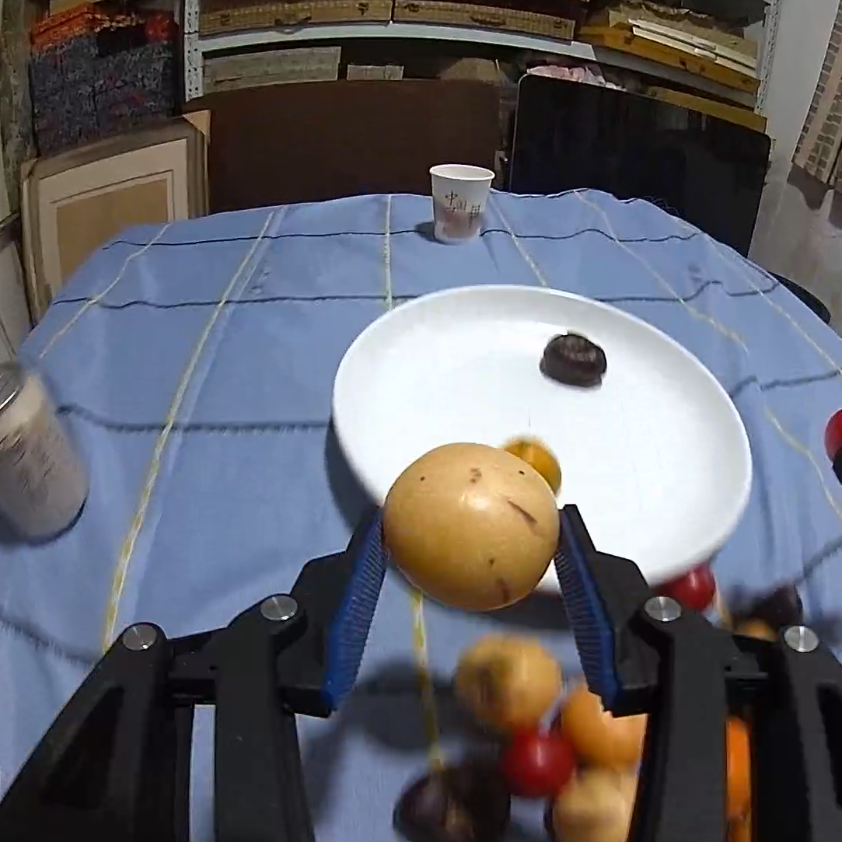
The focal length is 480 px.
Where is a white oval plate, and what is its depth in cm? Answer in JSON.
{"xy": [651, 447], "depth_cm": 29.6}
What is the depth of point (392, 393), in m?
0.29
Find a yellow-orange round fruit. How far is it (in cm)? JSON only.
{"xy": [469, 518], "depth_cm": 10.0}
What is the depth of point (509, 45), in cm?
111.0
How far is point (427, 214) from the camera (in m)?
0.60
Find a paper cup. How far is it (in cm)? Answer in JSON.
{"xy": [460, 187], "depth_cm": 48.5}
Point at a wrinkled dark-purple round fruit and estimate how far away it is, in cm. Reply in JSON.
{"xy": [573, 360], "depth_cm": 32.6}
